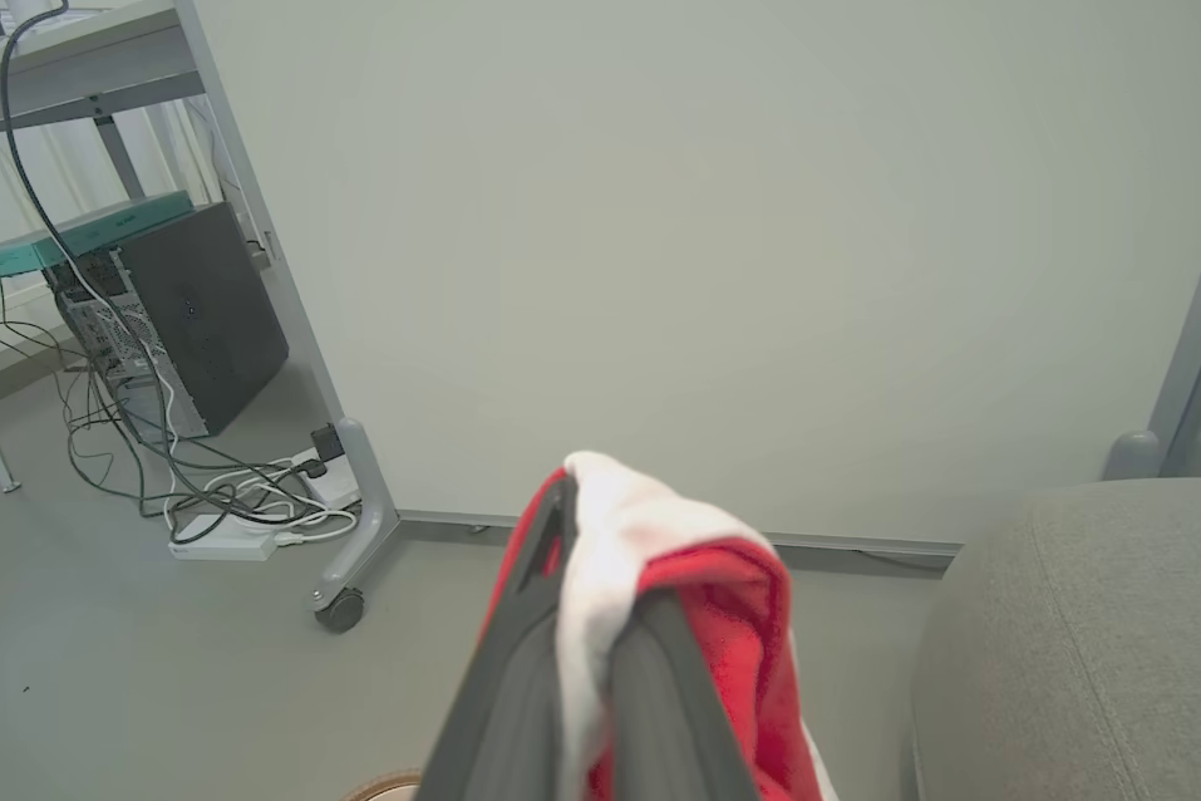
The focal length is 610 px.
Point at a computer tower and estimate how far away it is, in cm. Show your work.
Pixel: (176, 275)
Opposite edges: (136, 234), (215, 433)
Size in pixels = √((215 − 136)² + (433 − 234)²) = 214 px
Physical size ≈ 47.3 cm
Distance from the camera = focal length × physical size / size in pixels = 610 × 47.3 / 214 = 134.8 cm
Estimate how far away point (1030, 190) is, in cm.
53.5
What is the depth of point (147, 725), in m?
0.77
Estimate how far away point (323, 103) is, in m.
0.65
